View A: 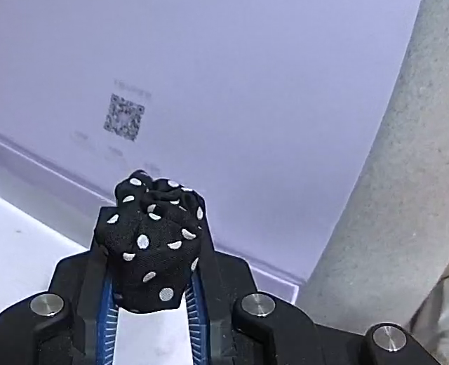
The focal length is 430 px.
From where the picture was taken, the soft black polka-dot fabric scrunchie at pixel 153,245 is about one hundred one millimetres away.
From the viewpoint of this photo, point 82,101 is two hundred nine millimetres away.
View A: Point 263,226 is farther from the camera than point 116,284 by one hundred three millimetres.
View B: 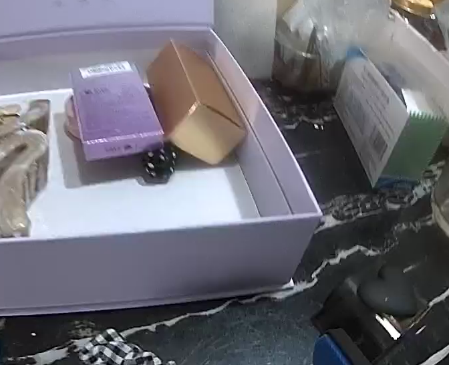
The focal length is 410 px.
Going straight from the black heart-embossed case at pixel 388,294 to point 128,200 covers one hundred sixty-four millimetres.
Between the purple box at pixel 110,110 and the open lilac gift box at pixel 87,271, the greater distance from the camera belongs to the purple box.
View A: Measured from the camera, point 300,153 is one hundred eighty-eight millimetres away.
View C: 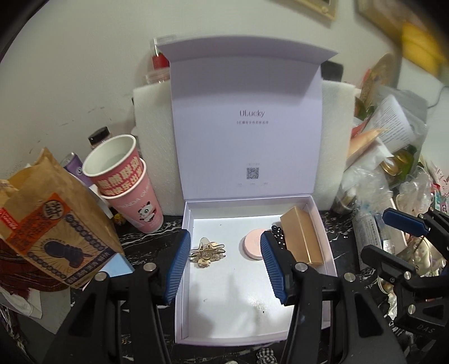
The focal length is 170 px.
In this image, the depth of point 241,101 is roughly two hundred fifteen millimetres.
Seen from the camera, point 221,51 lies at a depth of one hundred seventy-one millimetres.
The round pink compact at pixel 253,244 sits two hundred sixty-five millimetres from the camera.
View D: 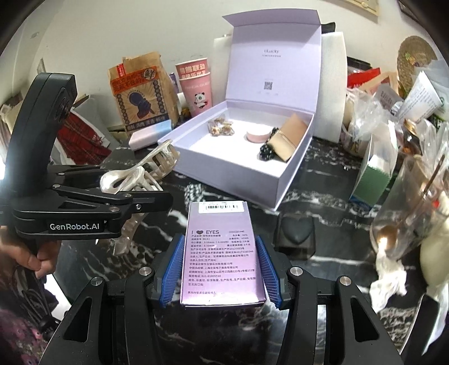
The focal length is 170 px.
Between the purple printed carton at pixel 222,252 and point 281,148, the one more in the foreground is the purple printed carton at pixel 222,252.
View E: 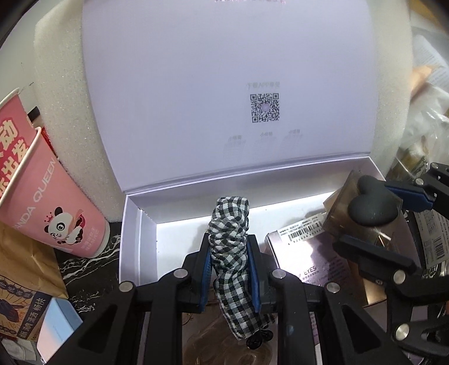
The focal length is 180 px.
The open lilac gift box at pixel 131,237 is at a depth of one hundred eighteen millimetres.
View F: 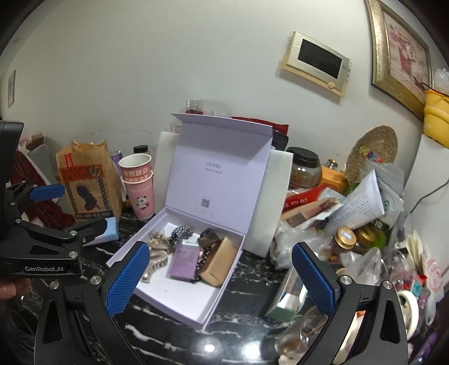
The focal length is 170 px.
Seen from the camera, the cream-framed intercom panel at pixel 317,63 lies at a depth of three hundred seventy-two millimetres.
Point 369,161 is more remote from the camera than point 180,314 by one hundred thirty-seven millimetres.
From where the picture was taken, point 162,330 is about two hundred thirty millimetres away.
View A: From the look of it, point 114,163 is two hundred fourteen millimetres from the camera.
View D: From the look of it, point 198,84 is three hundred seventy-five millimetres from the camera.
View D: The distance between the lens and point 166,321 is one hundred forty millimetres.
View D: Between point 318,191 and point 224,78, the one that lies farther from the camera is point 224,78.
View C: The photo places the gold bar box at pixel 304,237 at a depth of two hundred thirty-two millimetres.
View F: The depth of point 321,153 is five hundred fifty-four millimetres.
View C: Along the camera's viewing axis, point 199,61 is one hundred eighty-eight millimetres out.
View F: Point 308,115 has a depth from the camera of four hundred ninety-five millimetres.
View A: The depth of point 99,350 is seventy-two millimetres.
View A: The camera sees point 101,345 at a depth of seventy-three millimetres.
